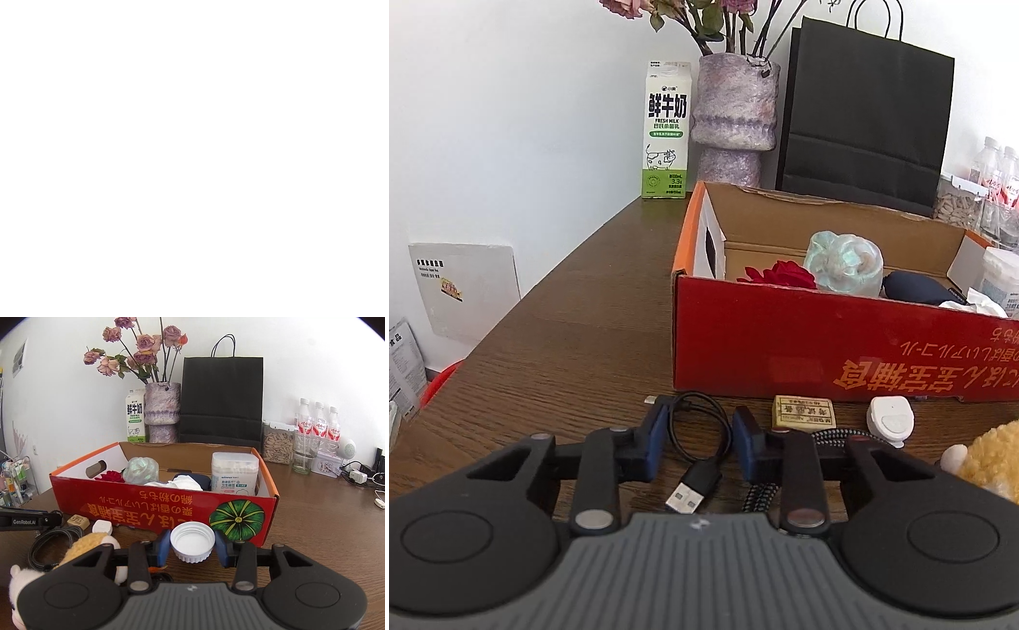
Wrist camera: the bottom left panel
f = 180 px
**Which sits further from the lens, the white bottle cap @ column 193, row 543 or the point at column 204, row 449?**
the point at column 204, row 449

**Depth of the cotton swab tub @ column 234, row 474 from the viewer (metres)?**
approximately 0.235m

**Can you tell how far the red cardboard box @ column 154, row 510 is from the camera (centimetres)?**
approximately 19.8cm

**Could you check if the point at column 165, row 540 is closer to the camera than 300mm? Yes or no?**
yes

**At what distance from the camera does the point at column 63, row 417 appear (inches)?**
approximately 32.0in

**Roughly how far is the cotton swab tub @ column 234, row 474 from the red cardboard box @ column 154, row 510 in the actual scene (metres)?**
approximately 0.114m

